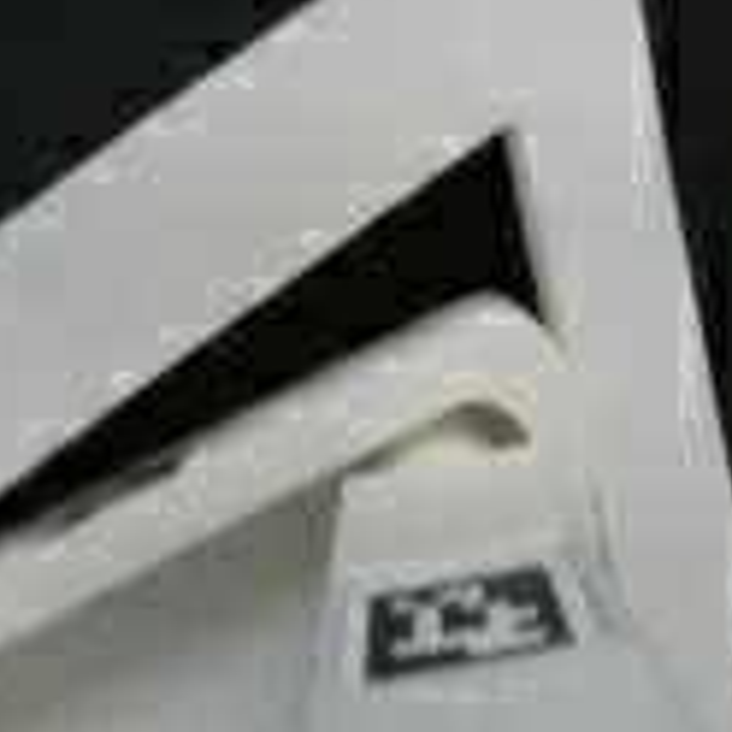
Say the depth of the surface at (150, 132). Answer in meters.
0.148
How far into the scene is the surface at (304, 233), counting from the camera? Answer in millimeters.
148
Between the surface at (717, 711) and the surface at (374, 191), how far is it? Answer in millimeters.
74
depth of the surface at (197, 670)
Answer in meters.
0.179
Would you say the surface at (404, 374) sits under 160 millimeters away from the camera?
yes
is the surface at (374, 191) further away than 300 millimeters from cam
no
